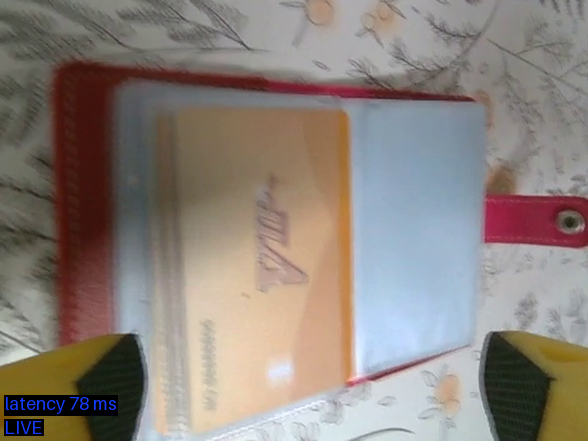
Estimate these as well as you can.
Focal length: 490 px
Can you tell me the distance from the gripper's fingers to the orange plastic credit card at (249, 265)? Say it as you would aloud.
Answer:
Five centimetres
